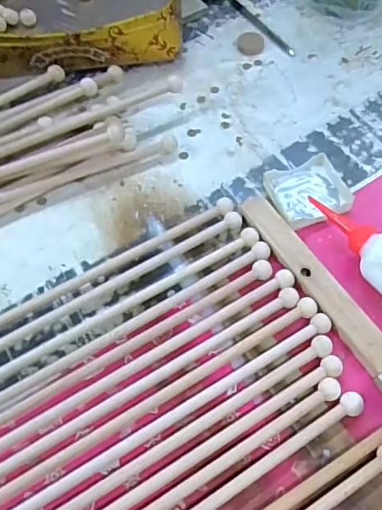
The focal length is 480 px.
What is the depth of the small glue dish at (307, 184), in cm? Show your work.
Opposite edges: (272, 203), (342, 179)
Actual span ≈ 7.9 cm
Span in pixels = √((342 - 272)² + (203 - 179)²) = 74 px
Distance = focal length · actual span / span in pixels = 480 · 7.9 / 74 = 51.2 cm
